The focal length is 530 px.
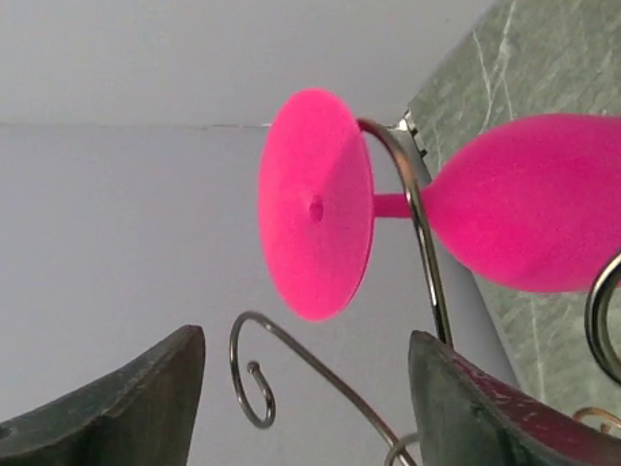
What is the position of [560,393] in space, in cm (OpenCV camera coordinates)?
(22.8, 14.6, 47.4)

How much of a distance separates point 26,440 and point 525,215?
18.4 centimetres

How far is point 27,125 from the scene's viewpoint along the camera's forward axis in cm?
45.7

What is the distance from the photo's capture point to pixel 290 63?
509mm

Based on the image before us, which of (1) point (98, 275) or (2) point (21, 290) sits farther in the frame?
(1) point (98, 275)

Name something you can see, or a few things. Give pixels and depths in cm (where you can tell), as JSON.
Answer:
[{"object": "rack", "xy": [417, 211]}, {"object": "table", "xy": [610, 21], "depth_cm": 42.4}, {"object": "pink glass", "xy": [556, 204]}]

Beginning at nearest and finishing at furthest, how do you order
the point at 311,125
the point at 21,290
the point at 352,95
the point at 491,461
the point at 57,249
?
the point at 491,461
the point at 311,125
the point at 21,290
the point at 57,249
the point at 352,95

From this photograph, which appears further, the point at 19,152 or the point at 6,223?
the point at 19,152

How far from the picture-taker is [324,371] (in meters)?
0.459

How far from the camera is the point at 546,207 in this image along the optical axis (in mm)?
204

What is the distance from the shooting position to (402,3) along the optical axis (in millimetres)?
486

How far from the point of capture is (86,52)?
0.418m

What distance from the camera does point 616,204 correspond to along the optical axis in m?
0.207

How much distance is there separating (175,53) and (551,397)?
1.483 ft

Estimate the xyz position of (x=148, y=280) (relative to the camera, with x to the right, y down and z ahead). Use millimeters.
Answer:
(-132, 39, 433)

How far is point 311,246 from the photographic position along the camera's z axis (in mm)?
179

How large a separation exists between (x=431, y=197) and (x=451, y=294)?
0.388m

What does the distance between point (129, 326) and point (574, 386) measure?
0.385 metres
